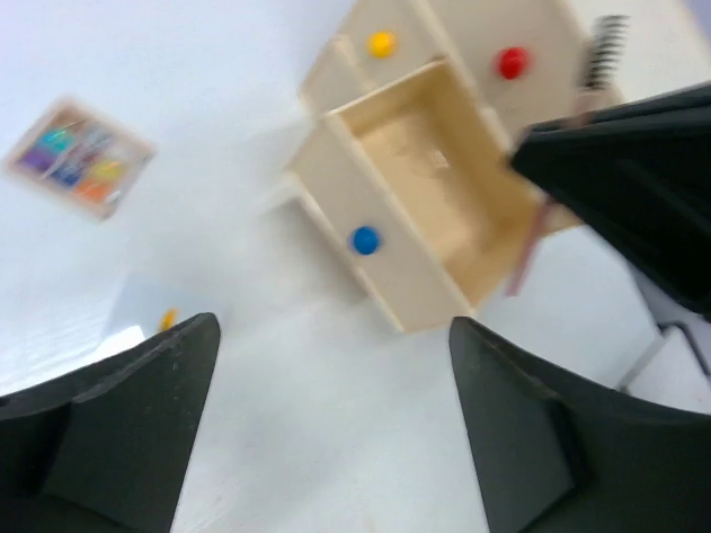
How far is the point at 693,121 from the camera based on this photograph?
0.13m

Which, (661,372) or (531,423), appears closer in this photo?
(531,423)

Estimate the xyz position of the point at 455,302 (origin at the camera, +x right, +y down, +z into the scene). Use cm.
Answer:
(6.0, 2.2, 26.6)

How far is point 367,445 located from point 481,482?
0.27m

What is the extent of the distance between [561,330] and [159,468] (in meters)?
0.53

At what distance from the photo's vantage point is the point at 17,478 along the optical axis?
60mm

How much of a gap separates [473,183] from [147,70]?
0.29 metres

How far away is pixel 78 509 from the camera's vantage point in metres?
0.07

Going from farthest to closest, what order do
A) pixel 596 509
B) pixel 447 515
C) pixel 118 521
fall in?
pixel 447 515
pixel 118 521
pixel 596 509

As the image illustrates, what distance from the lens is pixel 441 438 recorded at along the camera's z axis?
0.41 meters

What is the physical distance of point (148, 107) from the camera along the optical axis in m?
0.36

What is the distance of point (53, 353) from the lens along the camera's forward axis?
0.28 metres

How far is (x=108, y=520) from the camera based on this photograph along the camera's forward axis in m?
0.08

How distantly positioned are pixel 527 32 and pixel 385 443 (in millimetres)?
327

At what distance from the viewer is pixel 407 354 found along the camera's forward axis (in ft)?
1.37

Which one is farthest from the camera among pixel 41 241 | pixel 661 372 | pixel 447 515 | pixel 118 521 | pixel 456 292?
pixel 661 372

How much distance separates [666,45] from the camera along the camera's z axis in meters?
0.32

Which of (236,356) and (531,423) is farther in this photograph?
(236,356)

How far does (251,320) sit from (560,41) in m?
0.28

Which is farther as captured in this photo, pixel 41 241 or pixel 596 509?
pixel 41 241

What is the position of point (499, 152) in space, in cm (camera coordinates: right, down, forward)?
(10.8, -8.5, 33.0)

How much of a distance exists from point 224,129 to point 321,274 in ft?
0.51

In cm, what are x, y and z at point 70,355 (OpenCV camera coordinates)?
(-18.9, 5.9, 28.5)
